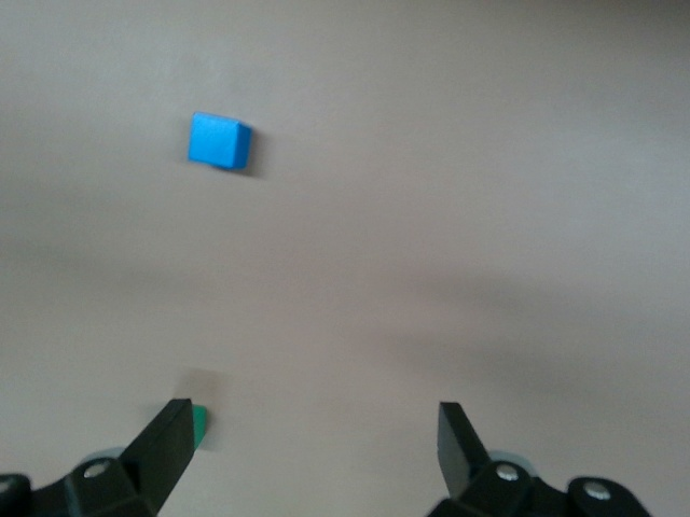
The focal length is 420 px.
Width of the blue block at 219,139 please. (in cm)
5.9
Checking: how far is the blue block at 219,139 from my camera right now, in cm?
41.8
